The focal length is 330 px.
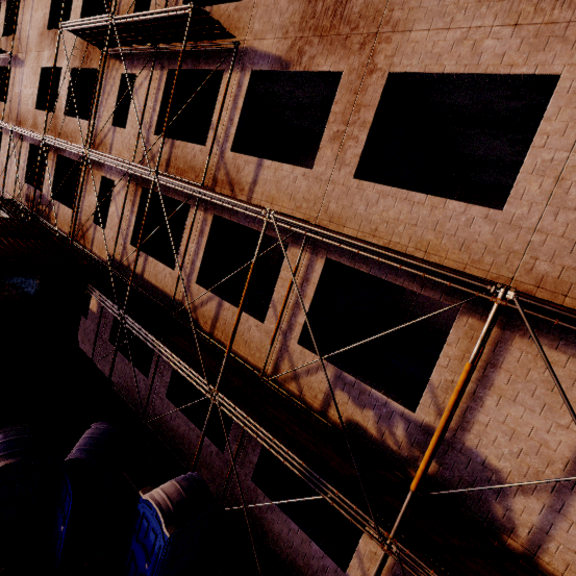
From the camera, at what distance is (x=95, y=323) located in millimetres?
13791

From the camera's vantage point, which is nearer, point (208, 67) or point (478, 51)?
point (478, 51)

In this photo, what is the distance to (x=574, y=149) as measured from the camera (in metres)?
5.10

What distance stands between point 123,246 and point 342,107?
371 inches

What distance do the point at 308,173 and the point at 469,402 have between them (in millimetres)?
5755

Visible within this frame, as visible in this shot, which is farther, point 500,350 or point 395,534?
point 500,350

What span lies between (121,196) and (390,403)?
38.8 feet

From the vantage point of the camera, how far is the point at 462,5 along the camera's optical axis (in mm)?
5921

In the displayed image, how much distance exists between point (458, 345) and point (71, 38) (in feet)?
67.5

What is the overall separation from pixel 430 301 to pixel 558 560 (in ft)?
43.3

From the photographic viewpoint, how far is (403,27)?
6.52 meters

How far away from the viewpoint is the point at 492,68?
18.7 feet

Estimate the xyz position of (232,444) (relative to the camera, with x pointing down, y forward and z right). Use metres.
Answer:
(4.28, 9.30, -1.52)

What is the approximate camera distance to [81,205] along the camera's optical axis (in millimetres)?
14525

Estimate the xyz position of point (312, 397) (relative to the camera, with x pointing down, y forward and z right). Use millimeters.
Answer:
(2520, 7821, 578)

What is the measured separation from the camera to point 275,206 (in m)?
8.39

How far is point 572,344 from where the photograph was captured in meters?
5.17

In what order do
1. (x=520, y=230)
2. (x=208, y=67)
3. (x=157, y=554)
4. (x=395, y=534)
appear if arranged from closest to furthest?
1. (x=395, y=534)
2. (x=520, y=230)
3. (x=157, y=554)
4. (x=208, y=67)

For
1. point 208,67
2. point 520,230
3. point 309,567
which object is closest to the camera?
point 520,230

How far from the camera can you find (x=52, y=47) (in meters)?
16.4

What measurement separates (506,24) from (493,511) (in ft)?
27.1

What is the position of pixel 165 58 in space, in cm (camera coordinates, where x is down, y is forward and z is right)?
(-781, 1103, -418)
